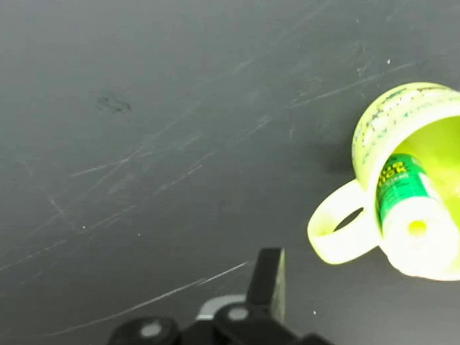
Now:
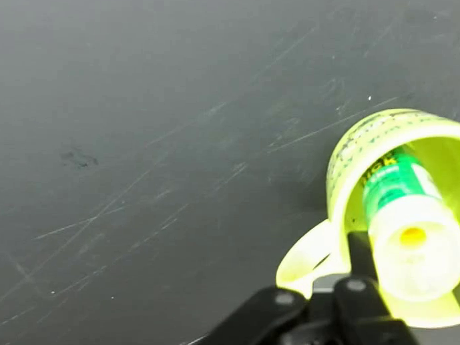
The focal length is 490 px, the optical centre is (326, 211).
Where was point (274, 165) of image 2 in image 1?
[296, 119]
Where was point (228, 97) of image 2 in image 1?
[257, 53]
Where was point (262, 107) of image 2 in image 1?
[288, 65]
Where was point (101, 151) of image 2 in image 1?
[135, 98]
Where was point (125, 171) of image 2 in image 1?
[156, 117]
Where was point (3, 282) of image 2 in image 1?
[37, 216]
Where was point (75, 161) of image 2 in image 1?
[109, 105]
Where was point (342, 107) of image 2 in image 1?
[362, 68]
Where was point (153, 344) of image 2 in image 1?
[174, 280]
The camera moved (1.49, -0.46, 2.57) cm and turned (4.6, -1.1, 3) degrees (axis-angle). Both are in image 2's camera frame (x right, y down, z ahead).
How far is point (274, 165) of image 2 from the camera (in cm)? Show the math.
In image 1: (296, 119)
Lens distortion: small
Corrected for the turn = (296, 119) rotated by (-4.6, 1.1, -3) degrees = (302, 161)
Disparity in x = 302 - 274 = 28 px
Pixels from centre = 302 - 326 = -24 px
Depth = (focal length * move right - pixels from centre * move ahead) / disparity = (490 * 1.49 - (-24) * 2.57) / 28 = (730.1 - (-61.68)) / 28 = 791.78 / 28 = 28.3 cm
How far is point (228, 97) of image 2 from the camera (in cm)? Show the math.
In image 1: (257, 53)
Lens distortion: small
Corrected for the turn = (257, 53) rotated by (-4.6, 1.1, -3) degrees = (261, 99)
Disparity in x = 261 - 228 = 33 px
Pixels from centre = 261 - 326 = -65 px
Depth = (focal length * move right - pixels from centre * move ahead) / disparity = (490 * 1.49 - (-65) * 2.57) / 33 = (730.1 - (-167.05)) / 33 = 897.15 / 33 = 27.2 cm
